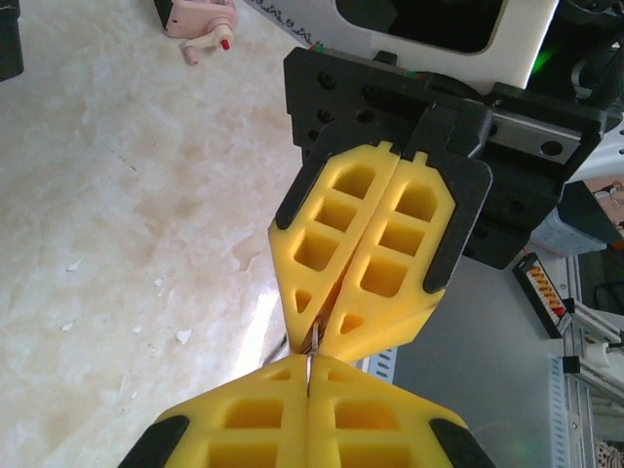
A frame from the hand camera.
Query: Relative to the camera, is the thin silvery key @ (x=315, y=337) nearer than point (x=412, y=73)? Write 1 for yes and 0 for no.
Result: 1
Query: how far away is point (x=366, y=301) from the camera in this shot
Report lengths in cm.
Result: 10.3
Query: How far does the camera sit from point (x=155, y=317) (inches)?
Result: 14.1
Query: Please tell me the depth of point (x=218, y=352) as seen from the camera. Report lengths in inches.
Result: 14.8
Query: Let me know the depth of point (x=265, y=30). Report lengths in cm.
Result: 55.2
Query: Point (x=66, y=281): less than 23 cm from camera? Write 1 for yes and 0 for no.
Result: 0
